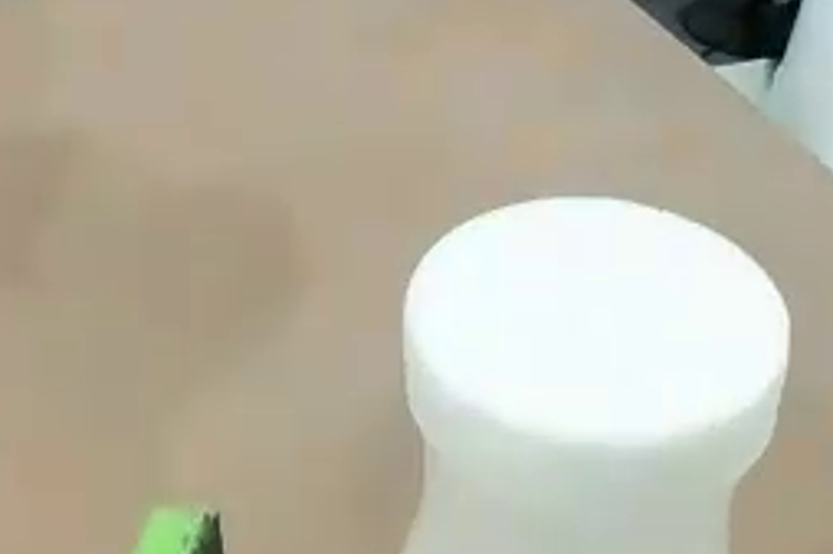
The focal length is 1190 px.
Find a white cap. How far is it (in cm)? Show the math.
Position in the image: (568, 322)
Opposite edges: (409, 313), (785, 347)
Apparent span = sqrt((785 - 409)^2 + (347 - 313)^2) = 378 px
True span: about 4.9 cm
Distance from the camera = focal length * true span / apparent span = 1190 * 4.9 / 378 = 15.4 cm
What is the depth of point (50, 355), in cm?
38.3
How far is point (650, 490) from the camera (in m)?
0.140
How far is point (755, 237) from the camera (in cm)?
47.5
